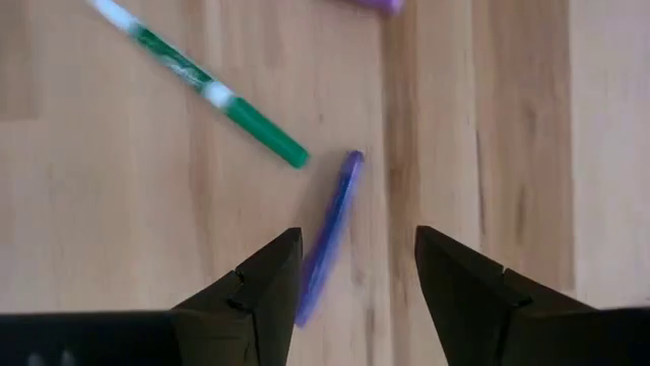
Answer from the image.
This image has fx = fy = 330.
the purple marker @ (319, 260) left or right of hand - Left
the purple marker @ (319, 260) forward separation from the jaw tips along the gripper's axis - 4.4 cm
